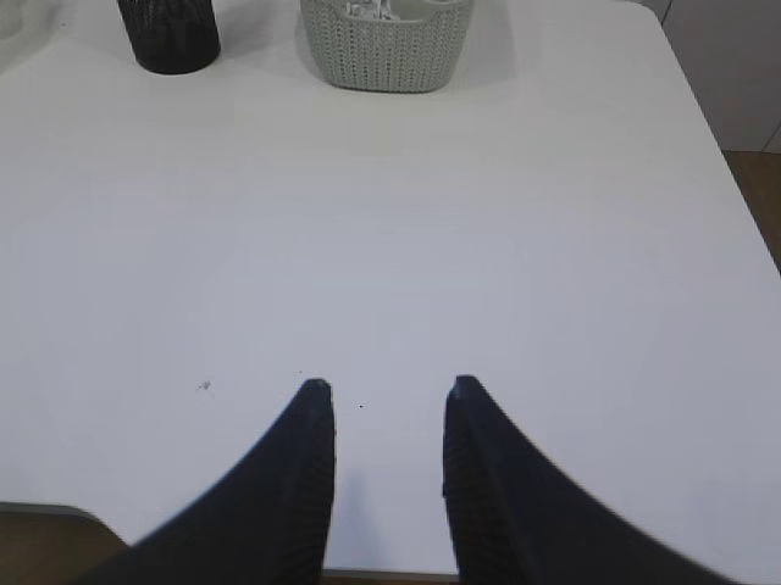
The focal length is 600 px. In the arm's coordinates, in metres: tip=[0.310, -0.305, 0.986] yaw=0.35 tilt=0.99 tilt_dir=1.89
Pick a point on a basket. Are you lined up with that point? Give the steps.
Basket: at (408, 55)
Where the gripper would land, going straight down: (362, 548)
Error right in the image ≈ 0.037 m
Error up in the image ≈ 0.380 m
Image right, in the arm's axes = (cos(yaw), sin(yaw)) = (cos(0.35), sin(0.35)) = (0.939, 0.343)
Image up, in the arm's axes = (-sin(yaw), cos(yaw)) = (-0.343, 0.939)
Move = error right · image right + error up · image up = 0.037 · (0.939, 0.343) + 0.380 · (-0.343, 0.939) = (-0.096, 0.370) m
Goal = tip + move = (0.310, -0.305) + (-0.096, 0.370) = (0.214, 0.065) m
Length of the move = √((-0.096)² + 0.370²) = 0.382 m
Lined up (within 0.02 m)? 0.382 ≥ 0.02, so no
